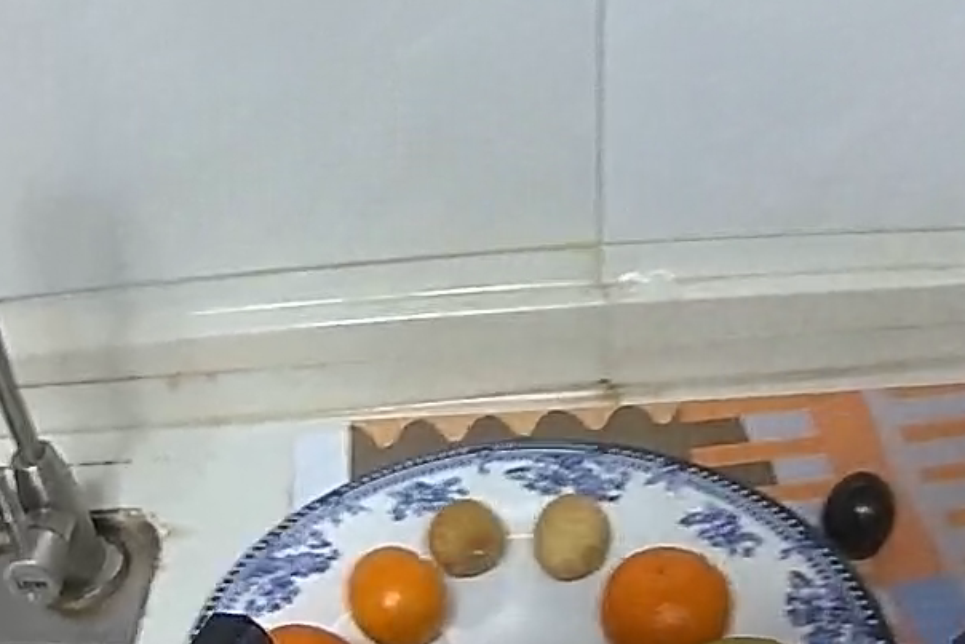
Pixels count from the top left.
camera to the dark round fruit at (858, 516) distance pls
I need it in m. 0.329 meters.
